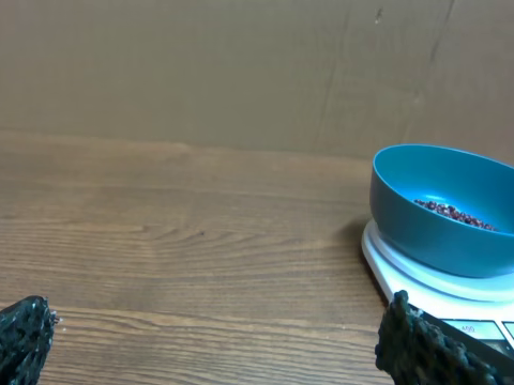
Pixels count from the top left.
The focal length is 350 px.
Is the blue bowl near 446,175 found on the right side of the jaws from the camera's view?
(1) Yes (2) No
1
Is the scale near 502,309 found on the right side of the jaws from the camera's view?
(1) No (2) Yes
2
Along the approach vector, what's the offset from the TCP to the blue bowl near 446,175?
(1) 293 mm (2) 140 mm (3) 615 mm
1
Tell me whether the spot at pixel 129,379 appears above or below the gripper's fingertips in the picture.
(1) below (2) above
1
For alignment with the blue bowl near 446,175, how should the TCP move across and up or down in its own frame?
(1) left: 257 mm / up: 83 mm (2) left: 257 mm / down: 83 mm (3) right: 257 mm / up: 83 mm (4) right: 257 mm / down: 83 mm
4
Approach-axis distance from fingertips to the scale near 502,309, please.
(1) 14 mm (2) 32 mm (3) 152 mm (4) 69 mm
3
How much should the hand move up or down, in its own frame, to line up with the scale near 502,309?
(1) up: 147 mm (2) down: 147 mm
2
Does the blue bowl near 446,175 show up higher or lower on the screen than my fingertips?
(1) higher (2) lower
1
